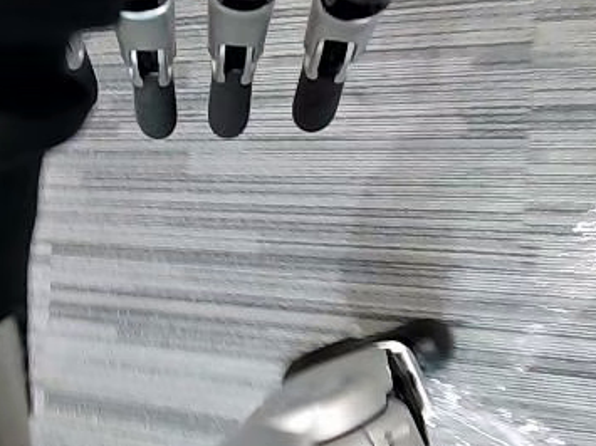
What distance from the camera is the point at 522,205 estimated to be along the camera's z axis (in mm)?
570

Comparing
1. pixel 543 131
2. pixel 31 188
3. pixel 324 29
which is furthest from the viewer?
pixel 543 131

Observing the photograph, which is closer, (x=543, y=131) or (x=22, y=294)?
(x=22, y=294)

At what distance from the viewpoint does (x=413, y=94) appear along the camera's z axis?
0.584 meters

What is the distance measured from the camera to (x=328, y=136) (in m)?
0.588

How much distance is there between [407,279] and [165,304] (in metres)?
0.276

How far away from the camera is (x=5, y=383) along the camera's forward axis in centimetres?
6.6

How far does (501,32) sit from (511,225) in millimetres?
199

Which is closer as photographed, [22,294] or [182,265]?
[22,294]

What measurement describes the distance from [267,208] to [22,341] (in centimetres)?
52.3

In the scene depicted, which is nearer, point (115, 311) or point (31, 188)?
point (31, 188)

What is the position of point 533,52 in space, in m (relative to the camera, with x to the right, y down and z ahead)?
(0.231, -0.171, 0.578)

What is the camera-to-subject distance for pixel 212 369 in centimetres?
58.1

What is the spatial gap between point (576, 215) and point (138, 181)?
0.469 metres

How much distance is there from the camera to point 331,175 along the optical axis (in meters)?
0.584

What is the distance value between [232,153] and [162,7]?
1.552 ft

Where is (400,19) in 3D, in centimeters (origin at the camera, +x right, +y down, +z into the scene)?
(10.6, -22.0, 59.2)

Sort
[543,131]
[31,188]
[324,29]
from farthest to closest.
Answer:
[543,131] > [324,29] > [31,188]

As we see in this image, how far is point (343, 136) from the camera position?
58.7 cm

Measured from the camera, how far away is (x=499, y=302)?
22.26 inches

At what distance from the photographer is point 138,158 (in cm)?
60.5

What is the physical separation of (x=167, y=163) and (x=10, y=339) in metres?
0.556

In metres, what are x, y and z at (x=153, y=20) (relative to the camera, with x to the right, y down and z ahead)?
(-0.037, -0.053, 0.130)
